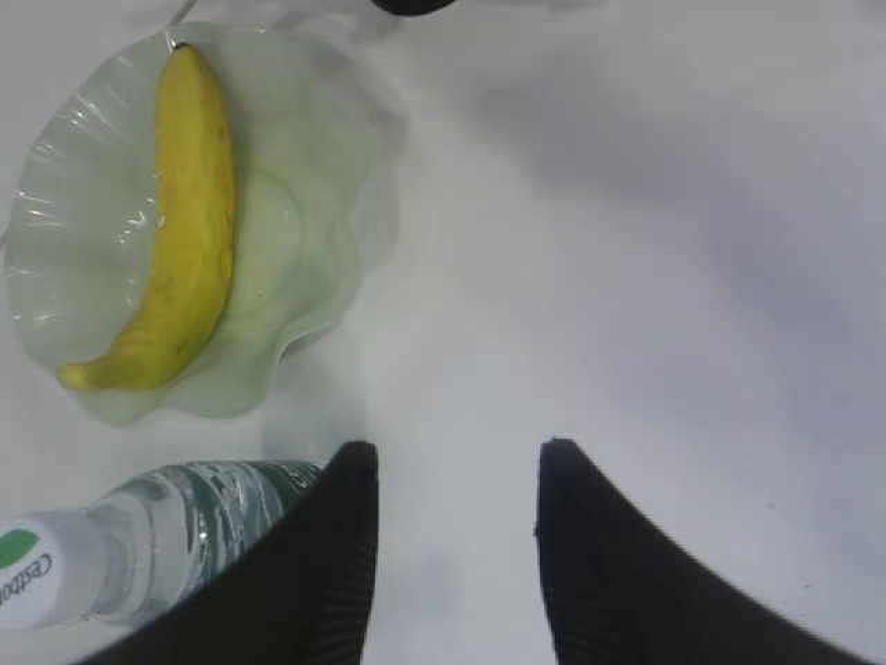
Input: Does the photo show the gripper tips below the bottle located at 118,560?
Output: No.
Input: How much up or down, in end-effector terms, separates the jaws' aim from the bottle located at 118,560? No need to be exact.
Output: According to the wrist camera, the bottle located at 118,560 sits relative to the claw's center line at 71 mm down.
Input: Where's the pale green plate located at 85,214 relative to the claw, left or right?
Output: Relative to the end effector, the pale green plate located at 85,214 falls on the left.
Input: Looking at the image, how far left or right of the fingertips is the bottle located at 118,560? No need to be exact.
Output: Laterally, the bottle located at 118,560 lies away from the gripper tips by 100 mm to the left.
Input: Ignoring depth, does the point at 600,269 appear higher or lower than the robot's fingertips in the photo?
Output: The point at 600,269 is higher in the photo.
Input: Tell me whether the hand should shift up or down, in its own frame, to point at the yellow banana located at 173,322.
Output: In the gripper's own frame, the vertical direction toward the yellow banana located at 173,322 is down.
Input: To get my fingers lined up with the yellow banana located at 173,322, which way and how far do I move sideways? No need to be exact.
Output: The lateral offset of the yellow banana located at 173,322 from the gripper fingertips is 141 mm to the left.
